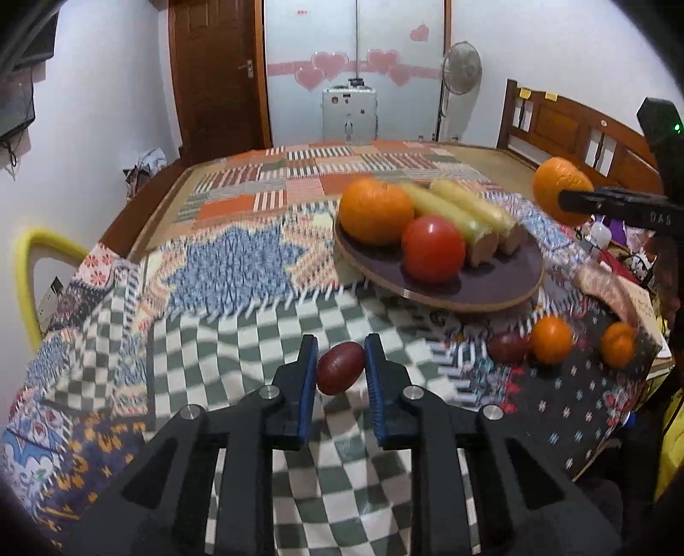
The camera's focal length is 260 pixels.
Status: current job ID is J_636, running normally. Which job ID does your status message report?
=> The status message reports job ID J_636.
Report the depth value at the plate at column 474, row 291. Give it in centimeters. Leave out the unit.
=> 17.9
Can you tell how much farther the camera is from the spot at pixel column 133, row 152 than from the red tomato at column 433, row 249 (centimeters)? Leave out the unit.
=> 112.8
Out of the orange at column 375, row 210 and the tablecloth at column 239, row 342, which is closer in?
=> tablecloth
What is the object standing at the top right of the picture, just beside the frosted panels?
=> A fan
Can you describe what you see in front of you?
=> I see my gripper around a small dark red oval object over a patchwork cloth, with a plate of fruit and vegetables to the right, another gripper holding an orange fruit, and a door and frosted panels with pink hearts in the background.
